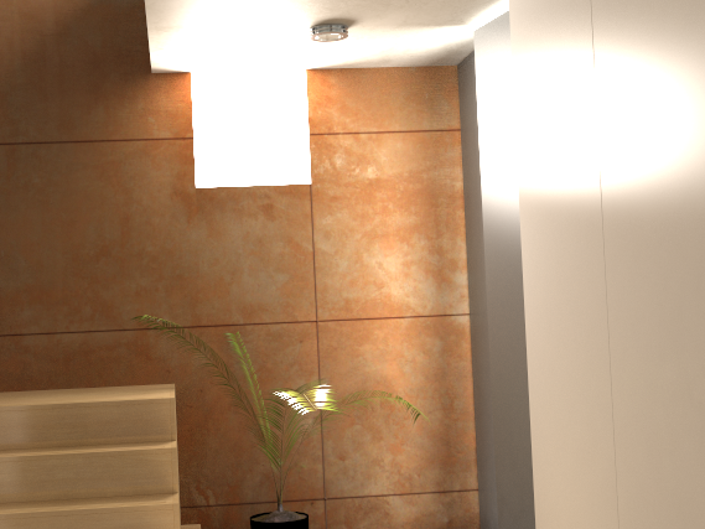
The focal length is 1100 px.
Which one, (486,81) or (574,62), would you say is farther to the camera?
(486,81)

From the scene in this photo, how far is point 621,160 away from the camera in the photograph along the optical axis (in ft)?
10.7

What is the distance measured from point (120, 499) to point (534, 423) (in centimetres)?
160

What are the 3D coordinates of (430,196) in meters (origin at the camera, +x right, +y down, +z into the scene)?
(0.41, -0.36, 5.81)

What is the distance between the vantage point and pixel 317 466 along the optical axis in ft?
18.5

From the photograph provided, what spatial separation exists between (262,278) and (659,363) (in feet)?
9.52

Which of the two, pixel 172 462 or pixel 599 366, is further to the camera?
pixel 172 462

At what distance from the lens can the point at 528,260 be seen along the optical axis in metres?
4.14

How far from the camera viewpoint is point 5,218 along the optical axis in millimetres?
5458

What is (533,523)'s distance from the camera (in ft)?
15.2

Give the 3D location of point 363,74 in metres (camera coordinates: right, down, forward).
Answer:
(0.06, -0.99, 5.79)

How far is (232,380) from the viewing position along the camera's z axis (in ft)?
18.4

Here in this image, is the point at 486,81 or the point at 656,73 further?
the point at 486,81

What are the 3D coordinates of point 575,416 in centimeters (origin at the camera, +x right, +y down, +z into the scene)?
(74, 51, 372)

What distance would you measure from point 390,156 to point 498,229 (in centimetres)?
110

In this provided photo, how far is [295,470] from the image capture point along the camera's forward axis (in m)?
5.63

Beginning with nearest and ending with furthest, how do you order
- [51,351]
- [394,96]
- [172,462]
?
1. [172,462]
2. [51,351]
3. [394,96]

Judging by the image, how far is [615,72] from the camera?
3.29 meters

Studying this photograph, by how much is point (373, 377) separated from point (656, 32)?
9.96 ft

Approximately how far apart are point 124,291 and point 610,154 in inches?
116

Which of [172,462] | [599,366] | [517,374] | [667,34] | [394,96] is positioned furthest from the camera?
[394,96]

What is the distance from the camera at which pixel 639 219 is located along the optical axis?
10.4 ft

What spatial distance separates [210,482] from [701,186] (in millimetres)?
3443
